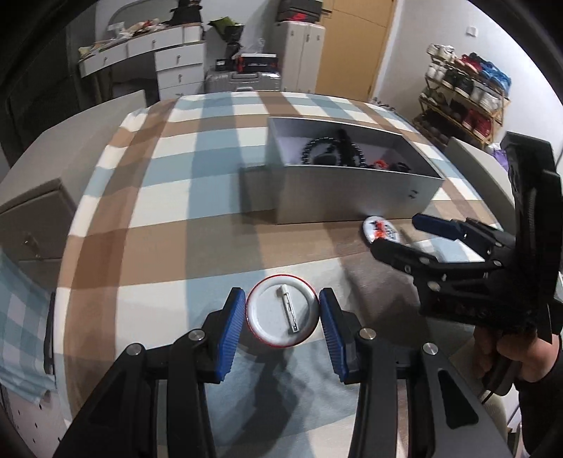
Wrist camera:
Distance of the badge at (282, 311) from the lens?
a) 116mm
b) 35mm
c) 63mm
a)

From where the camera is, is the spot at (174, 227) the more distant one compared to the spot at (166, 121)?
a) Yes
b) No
b)

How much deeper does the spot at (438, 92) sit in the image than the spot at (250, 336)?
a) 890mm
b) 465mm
a)

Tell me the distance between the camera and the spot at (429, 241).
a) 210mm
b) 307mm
a)

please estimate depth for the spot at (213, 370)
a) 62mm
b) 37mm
a)

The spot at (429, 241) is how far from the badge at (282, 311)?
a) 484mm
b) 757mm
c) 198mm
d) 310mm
c)

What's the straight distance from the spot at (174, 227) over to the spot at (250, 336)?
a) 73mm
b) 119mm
b)

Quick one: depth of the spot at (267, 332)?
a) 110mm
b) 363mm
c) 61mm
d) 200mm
a)

